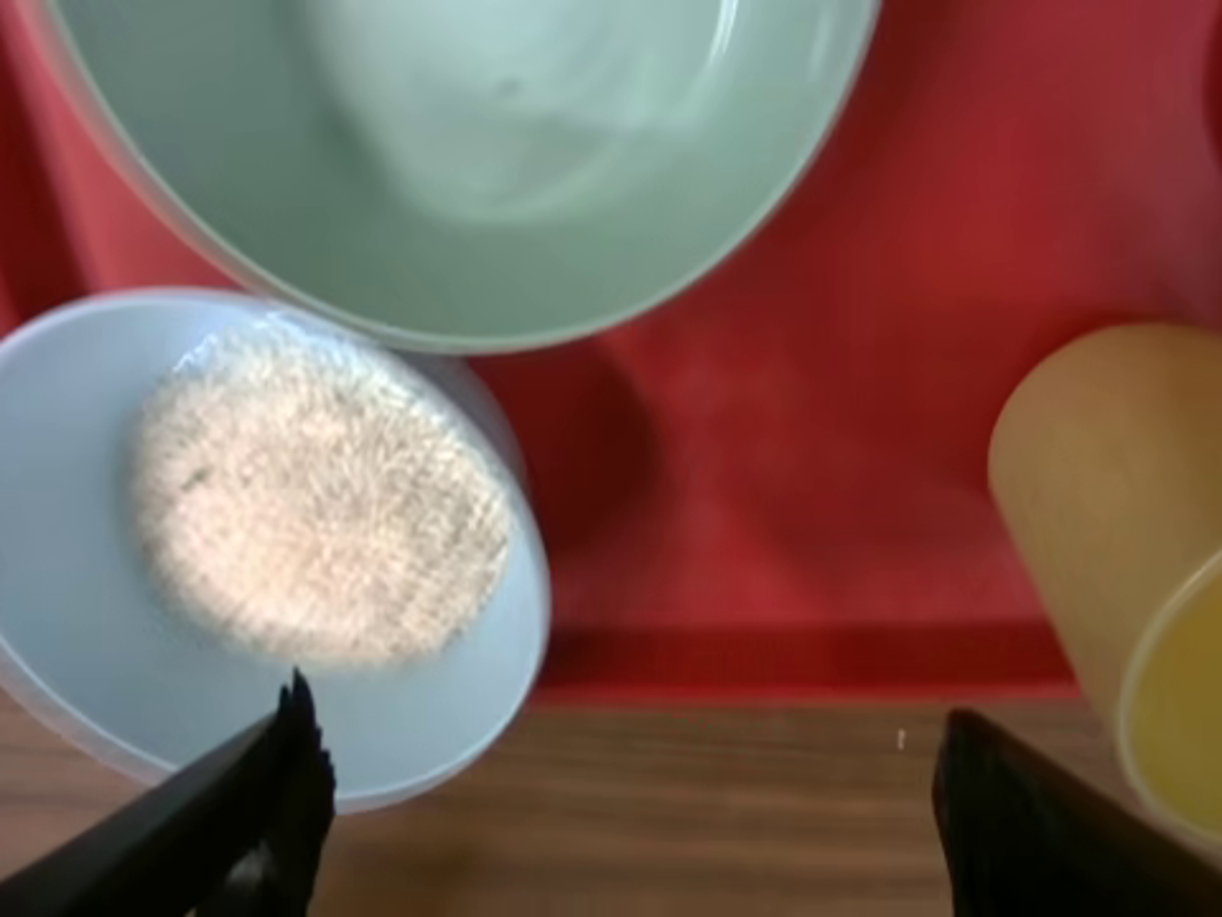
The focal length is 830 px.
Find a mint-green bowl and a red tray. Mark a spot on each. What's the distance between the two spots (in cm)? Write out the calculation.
Mint-green bowl: at (566, 164), depth ≈ 16.9 cm
Red tray: at (1019, 212), depth ≈ 17.0 cm
Offset in the image plane ≈ 9.4 cm
Depth offset = 17.0 − 16.9 = 0.1 cm
Distance = √(offset in the image plane² + depth offset²) = √(9.4² + 0.1²) = 9.4 cm
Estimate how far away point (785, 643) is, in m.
0.22
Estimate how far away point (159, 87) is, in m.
0.12
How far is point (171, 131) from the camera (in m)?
0.13
